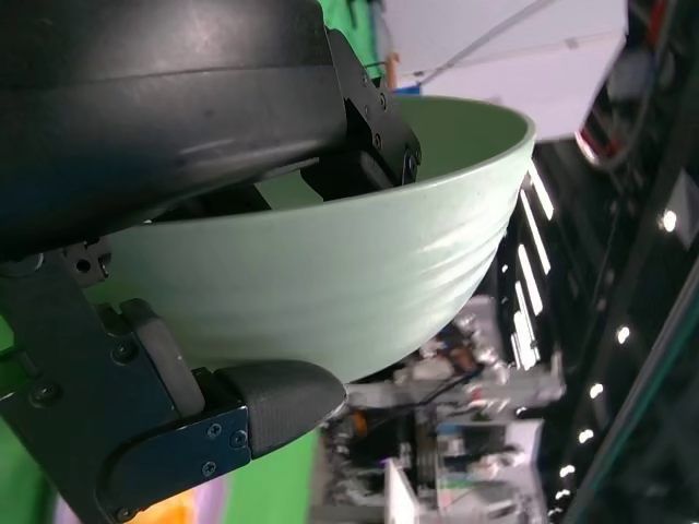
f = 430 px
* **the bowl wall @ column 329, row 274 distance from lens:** 0.08 m
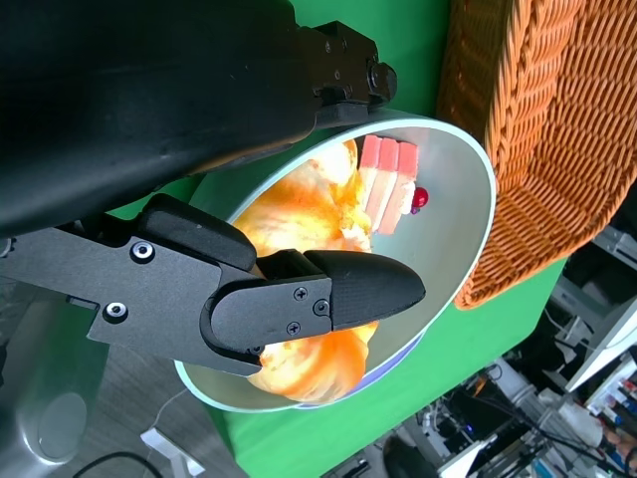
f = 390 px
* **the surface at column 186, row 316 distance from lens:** 0.10 m
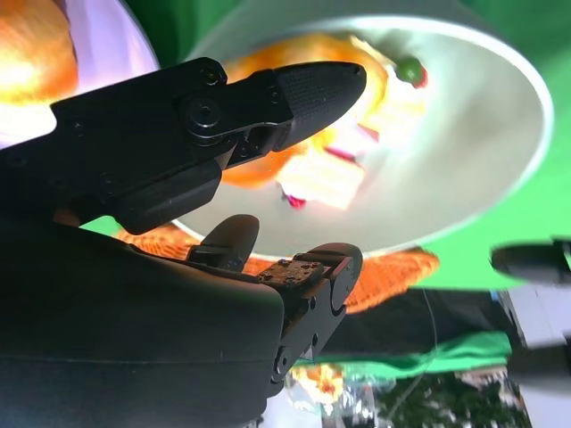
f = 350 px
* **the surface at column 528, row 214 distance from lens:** 0.43 m
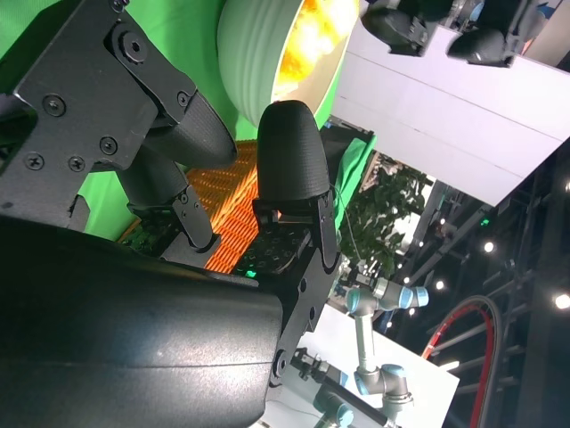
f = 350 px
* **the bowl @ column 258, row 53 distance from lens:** 0.31 m
